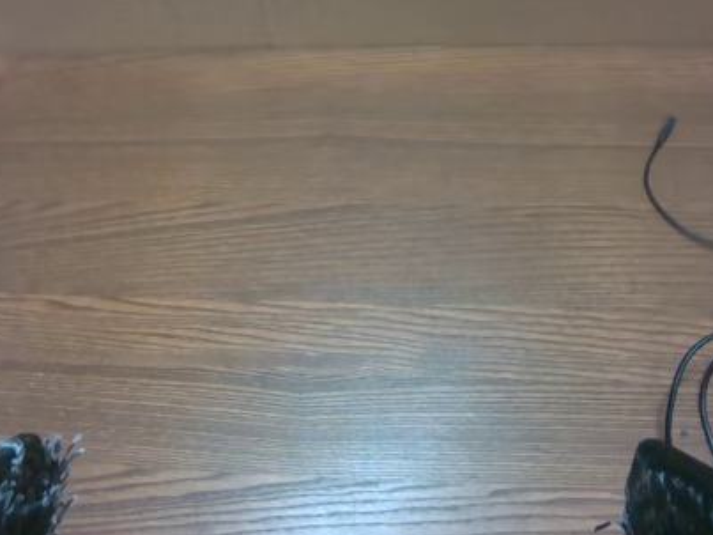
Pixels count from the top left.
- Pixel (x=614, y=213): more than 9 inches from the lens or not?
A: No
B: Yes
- B
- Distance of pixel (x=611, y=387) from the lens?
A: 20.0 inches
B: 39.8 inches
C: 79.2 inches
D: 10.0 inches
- A
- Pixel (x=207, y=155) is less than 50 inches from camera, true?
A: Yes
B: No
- A
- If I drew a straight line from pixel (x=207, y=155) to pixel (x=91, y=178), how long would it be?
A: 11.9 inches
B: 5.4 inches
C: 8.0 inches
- B
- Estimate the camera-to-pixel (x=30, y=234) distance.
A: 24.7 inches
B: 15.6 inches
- A
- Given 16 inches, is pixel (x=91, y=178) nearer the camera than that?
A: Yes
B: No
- B
